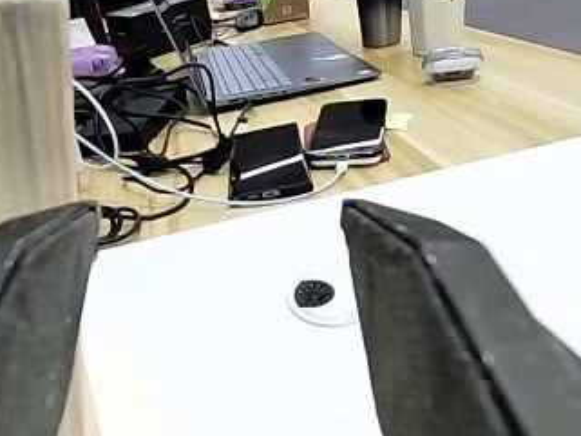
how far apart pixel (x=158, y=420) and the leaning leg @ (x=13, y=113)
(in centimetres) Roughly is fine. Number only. 24
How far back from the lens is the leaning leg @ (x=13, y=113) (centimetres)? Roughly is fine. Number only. 9
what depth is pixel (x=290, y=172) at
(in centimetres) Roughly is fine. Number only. 53
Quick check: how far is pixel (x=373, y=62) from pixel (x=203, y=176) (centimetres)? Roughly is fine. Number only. 40
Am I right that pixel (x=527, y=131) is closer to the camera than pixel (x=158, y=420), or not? no
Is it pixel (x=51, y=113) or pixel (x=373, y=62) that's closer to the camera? pixel (x=51, y=113)
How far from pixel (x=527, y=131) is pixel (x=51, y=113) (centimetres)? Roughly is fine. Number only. 55
